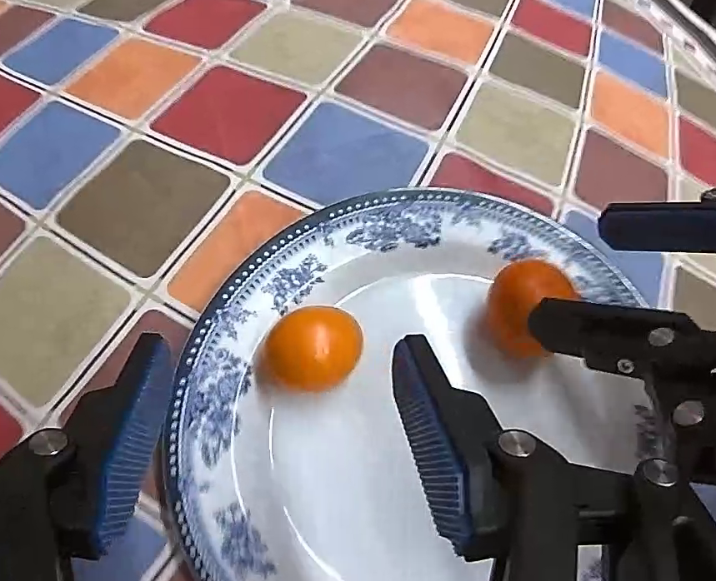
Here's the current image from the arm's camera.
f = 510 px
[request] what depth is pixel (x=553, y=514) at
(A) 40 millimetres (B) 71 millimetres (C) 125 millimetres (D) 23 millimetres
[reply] B
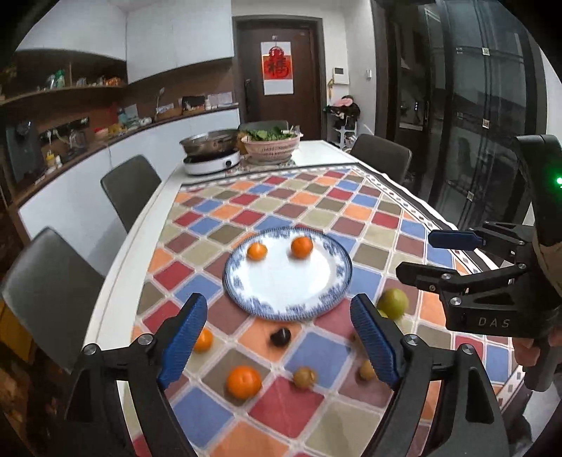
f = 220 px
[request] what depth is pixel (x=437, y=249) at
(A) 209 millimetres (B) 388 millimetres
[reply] B
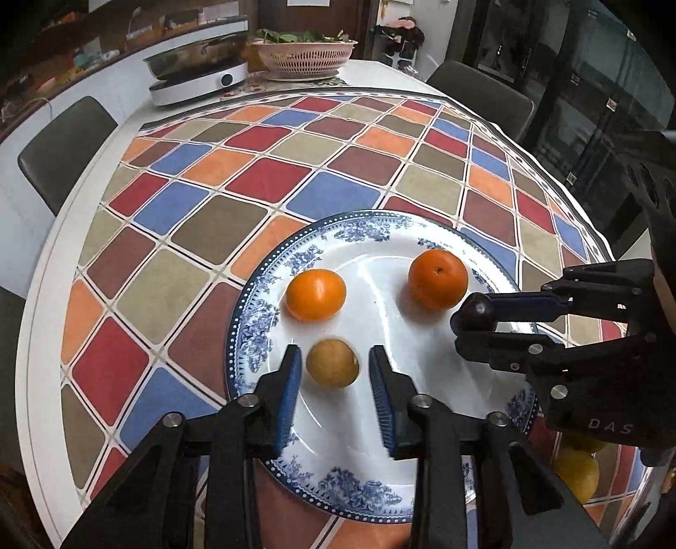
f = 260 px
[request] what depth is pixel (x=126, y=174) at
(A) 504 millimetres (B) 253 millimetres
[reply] B
